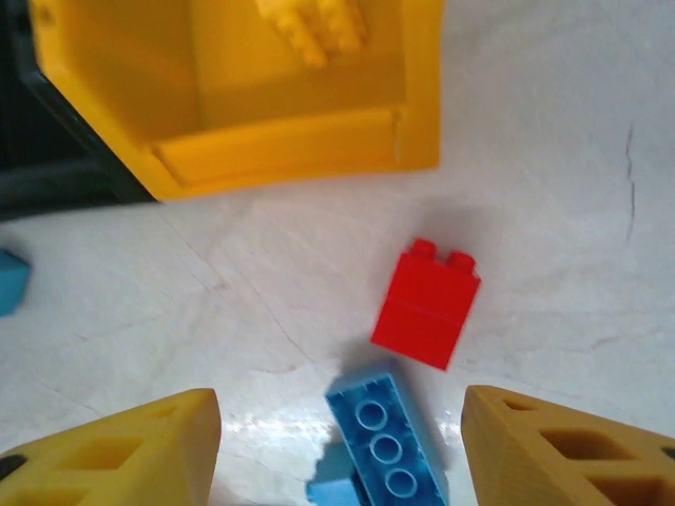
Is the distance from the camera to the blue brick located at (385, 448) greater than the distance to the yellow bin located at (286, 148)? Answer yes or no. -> Yes.
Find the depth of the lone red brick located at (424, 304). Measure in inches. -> 6.2 inches.
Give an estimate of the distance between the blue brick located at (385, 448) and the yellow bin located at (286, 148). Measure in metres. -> roughly 0.133 metres
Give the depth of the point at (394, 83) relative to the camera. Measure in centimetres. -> Estimated at 17.7 centimetres.
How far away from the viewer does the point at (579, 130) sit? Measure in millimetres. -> Close to 166 millimetres.
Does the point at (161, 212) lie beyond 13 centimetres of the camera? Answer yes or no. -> Yes.
